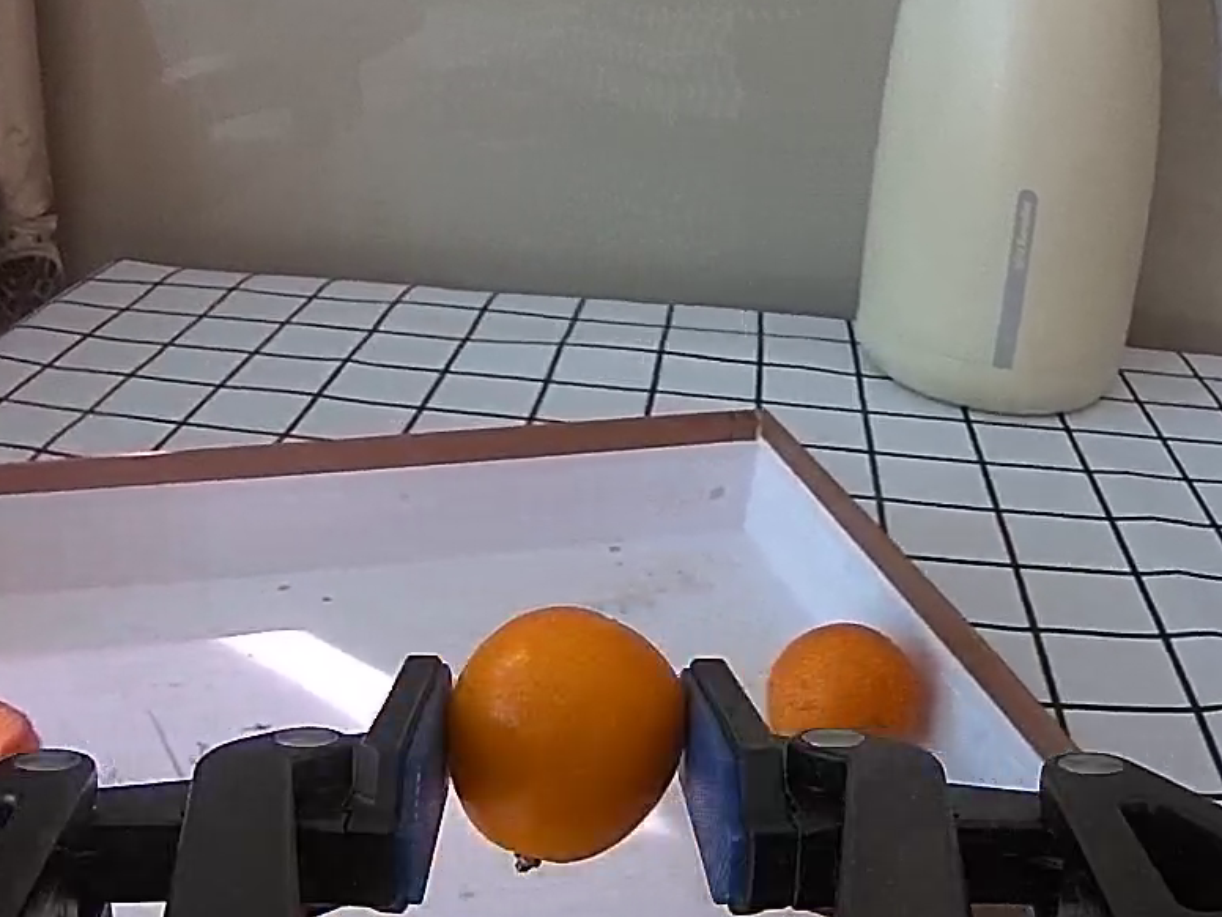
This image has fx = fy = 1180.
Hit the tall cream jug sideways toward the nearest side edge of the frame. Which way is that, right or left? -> Right
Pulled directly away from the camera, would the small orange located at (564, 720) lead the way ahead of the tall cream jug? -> No
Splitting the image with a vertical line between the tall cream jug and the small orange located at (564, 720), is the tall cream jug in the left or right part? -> Right
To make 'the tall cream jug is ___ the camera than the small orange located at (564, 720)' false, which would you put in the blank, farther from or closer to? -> Closer to
